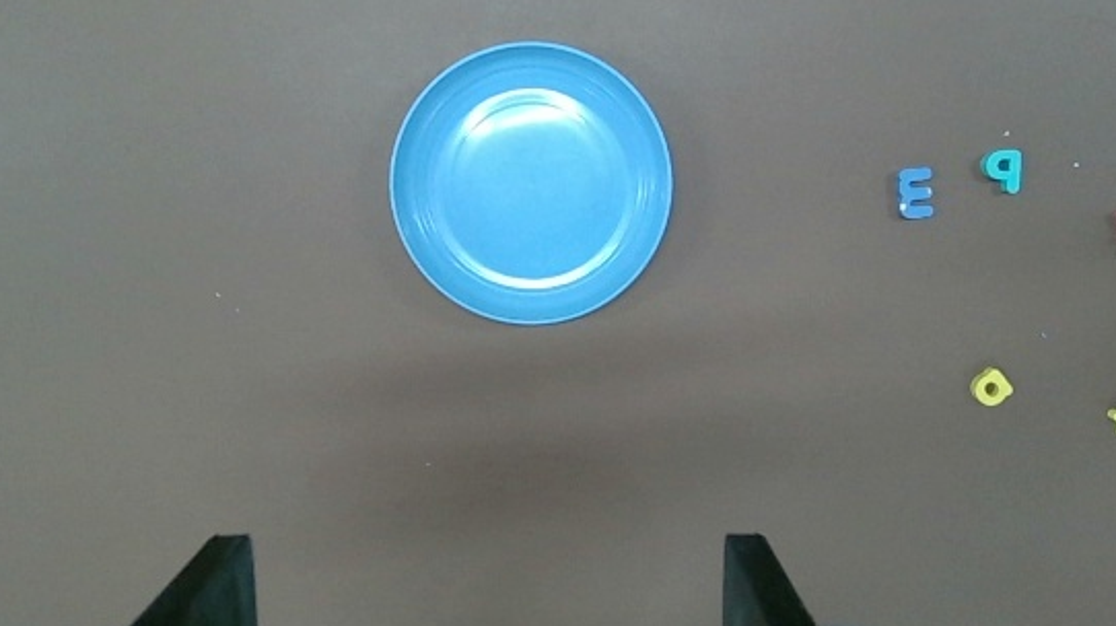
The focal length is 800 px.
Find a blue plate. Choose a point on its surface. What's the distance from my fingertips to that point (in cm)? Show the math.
Where the fingertips would meet: at (491, 553), depth ~ 16.4 cm
Blue plate: at (528, 171), depth ~ 57.5 cm
Ahead = object depth - fingertip depth = 57.5 - 16.4 = 41.1 cm
Right of the fingertips ~ 0.1 cm
Down from the fingertips ~ -12.0 cm
Total distance = sqrt(ahead**2 + right**2 + down**2) = sqrt(41.1**2 + 0.1**2 + (-12.0)**2) = 42.8 cm
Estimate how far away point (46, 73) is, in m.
0.57
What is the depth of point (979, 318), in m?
0.59
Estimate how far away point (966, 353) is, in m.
0.60
